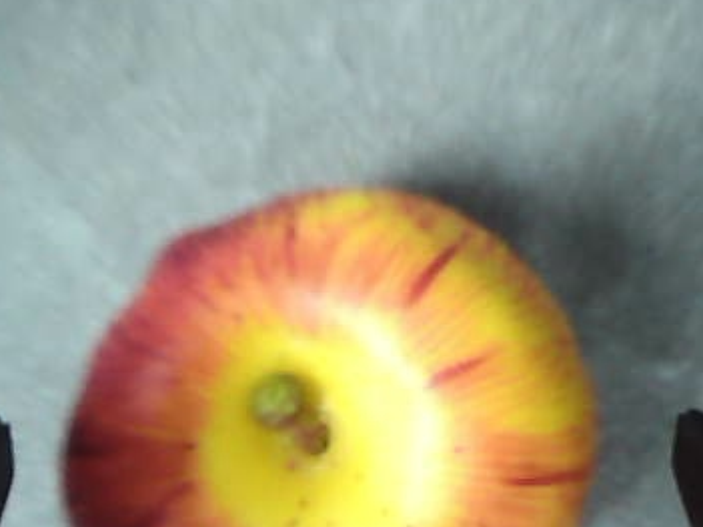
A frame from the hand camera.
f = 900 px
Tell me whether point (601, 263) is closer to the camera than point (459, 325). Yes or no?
no
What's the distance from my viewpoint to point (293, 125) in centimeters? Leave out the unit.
17.5
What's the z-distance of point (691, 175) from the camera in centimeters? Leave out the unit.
16.3
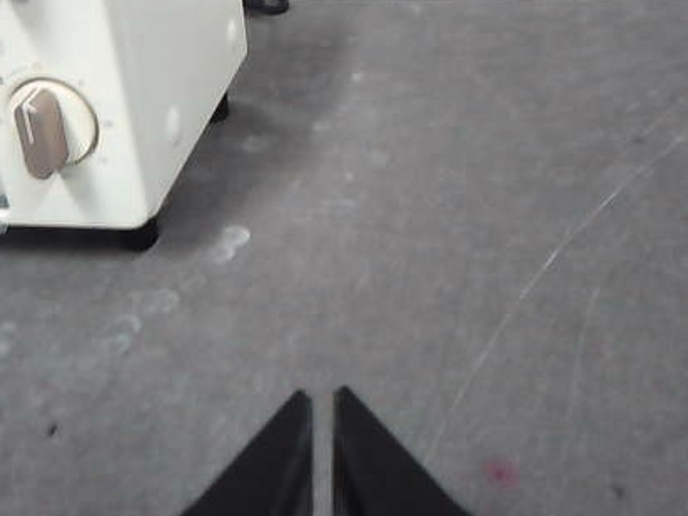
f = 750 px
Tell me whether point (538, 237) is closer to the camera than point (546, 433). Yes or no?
no
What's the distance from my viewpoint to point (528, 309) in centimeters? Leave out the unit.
32.4
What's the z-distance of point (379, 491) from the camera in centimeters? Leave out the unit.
8.8
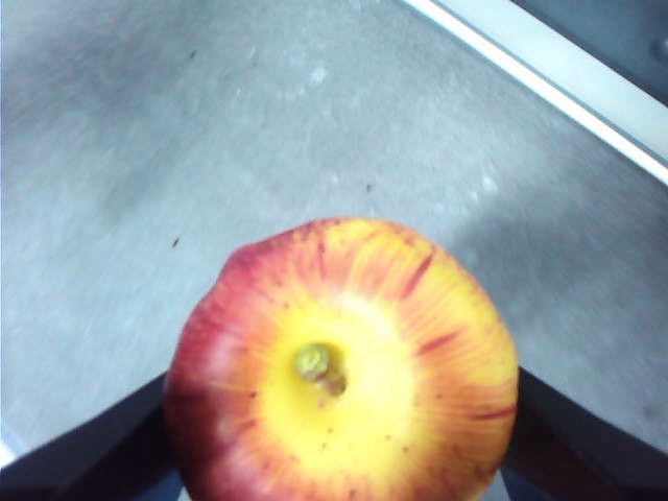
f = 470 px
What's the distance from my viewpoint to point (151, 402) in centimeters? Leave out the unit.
9.2
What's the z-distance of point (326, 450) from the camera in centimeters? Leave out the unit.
8.0
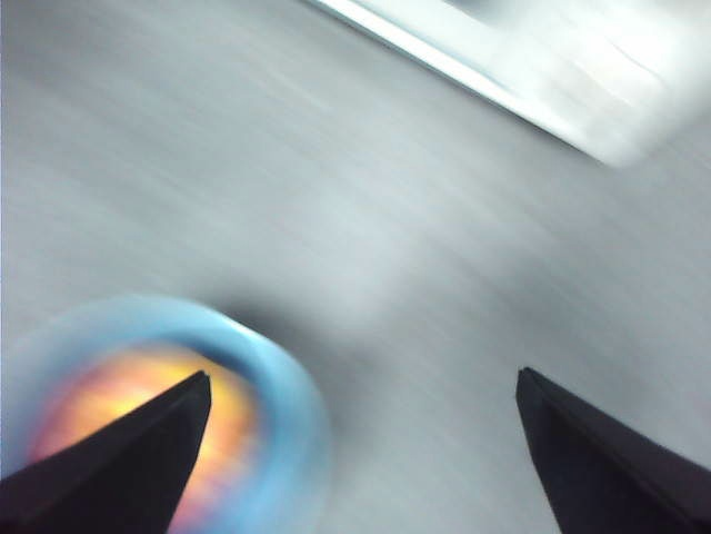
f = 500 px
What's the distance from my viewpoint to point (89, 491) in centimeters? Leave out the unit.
7.7
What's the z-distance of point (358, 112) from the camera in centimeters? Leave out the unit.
30.7
